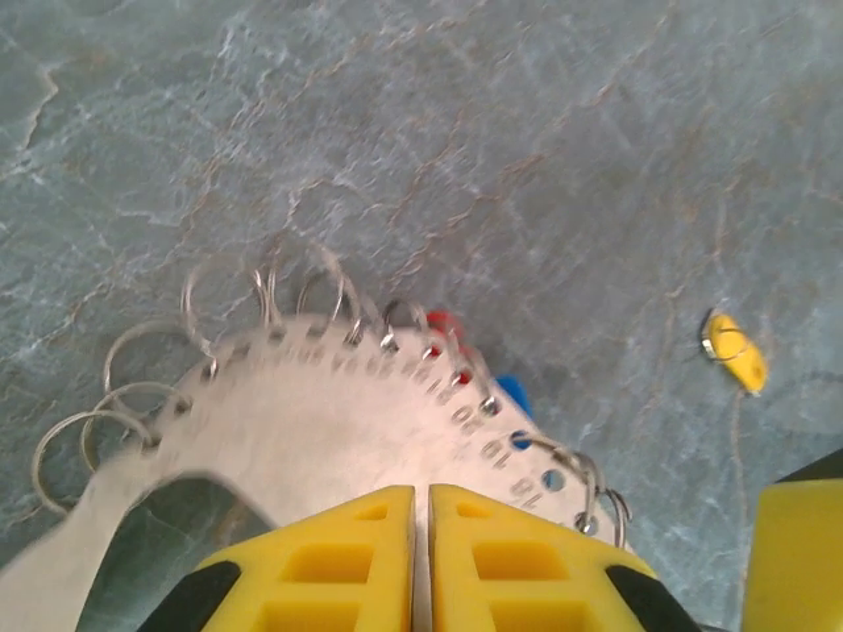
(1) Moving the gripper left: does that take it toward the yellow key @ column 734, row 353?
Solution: no
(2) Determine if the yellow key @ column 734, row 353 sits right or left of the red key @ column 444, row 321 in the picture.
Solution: right
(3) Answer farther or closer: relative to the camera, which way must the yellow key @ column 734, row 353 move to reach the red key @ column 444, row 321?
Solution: closer
